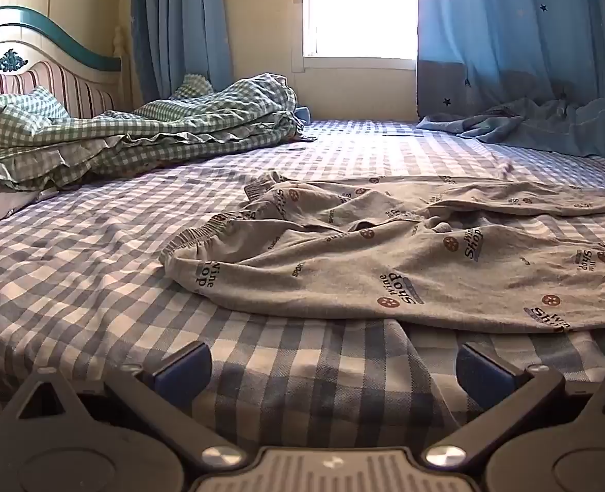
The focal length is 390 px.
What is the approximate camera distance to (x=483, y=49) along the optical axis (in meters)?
1.306

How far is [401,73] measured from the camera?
1.428 meters

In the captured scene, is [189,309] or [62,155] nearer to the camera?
[189,309]

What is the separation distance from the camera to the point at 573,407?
6.9 centimetres

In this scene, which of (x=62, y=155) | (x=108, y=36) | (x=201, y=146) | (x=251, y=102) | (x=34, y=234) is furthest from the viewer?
(x=108, y=36)

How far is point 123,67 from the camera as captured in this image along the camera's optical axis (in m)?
1.506

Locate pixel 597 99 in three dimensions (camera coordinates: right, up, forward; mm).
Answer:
(1150, 595, 1102)

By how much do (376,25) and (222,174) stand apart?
1.126 m

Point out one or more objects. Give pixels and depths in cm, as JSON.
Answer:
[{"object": "blue checked sheet", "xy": [87, 287], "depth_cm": 33.7}, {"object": "green checked quilt", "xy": [139, 131], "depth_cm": 80.0}]

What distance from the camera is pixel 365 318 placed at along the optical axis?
27.0cm

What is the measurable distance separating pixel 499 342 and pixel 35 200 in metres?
0.844

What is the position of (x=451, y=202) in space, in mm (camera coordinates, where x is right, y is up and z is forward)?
(192, 57, 467)

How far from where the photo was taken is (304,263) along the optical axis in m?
0.336

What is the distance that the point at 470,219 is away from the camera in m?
0.463

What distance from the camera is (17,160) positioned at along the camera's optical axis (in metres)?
0.648

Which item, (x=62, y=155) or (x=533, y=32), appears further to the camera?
(x=533, y=32)

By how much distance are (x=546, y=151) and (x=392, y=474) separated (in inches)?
51.35

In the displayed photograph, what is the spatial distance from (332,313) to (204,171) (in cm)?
58.7
